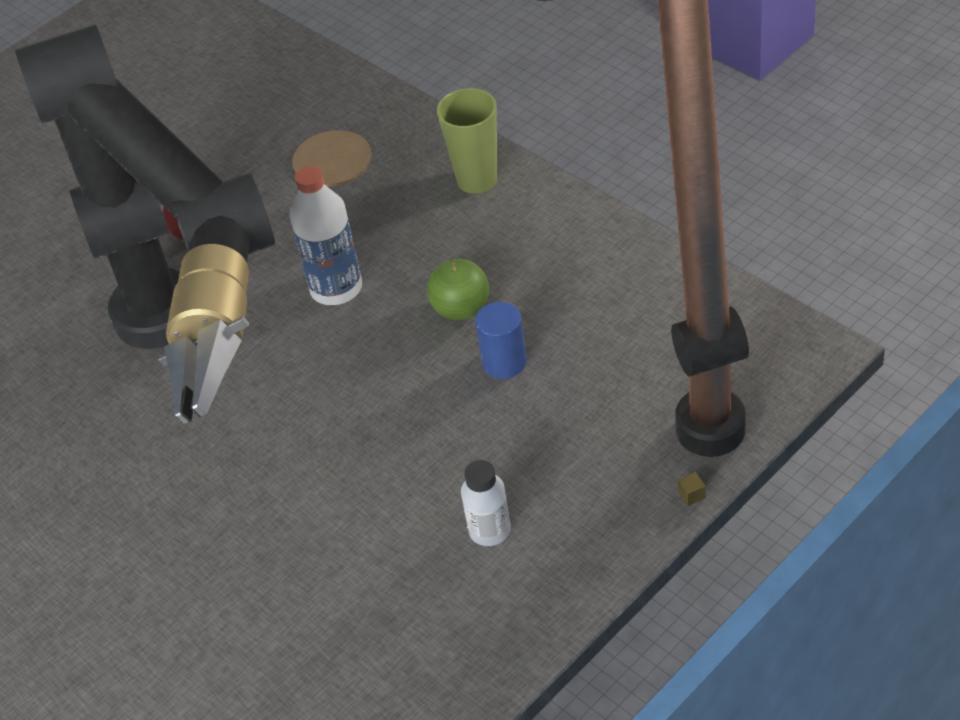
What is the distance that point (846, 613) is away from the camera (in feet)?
4.96

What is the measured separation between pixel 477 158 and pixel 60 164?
56.1cm

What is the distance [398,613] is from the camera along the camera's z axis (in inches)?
66.10

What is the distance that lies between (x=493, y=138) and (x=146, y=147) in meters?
0.46

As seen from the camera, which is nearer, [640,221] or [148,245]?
[148,245]

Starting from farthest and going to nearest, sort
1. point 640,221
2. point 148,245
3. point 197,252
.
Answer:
point 640,221 > point 148,245 > point 197,252

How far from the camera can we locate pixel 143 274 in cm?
188.7

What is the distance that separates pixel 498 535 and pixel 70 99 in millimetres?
617

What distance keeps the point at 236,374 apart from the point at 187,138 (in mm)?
422

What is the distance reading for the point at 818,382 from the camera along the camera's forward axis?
5.949ft

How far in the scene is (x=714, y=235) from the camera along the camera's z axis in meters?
1.57

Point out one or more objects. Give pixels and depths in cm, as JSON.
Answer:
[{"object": "block", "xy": [691, 489], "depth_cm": 171.4}, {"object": "bottle", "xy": [485, 504], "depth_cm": 167.0}]

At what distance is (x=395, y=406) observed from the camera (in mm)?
1855

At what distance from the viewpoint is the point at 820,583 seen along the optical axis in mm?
1418

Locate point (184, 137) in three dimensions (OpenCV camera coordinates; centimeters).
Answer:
(-38.0, -28.6, 219.0)

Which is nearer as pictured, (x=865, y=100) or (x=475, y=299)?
(x=475, y=299)

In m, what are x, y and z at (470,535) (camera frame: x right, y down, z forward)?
(-0.010, 0.178, 1.726)

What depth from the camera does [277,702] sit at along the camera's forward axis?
162.8 cm
